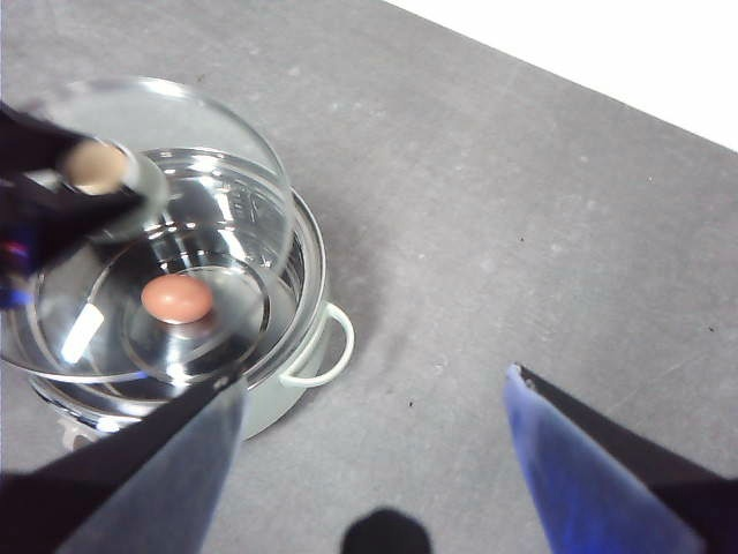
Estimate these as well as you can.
Does the egg at (x=175, y=299) lie left or right of the jaws? Tell me briefly.
Hmm, left.

Distance from the jaw tips to the egg at (x=175, y=299) along the approach axis? Tell me briefly.
About 28.6 cm, forward only.

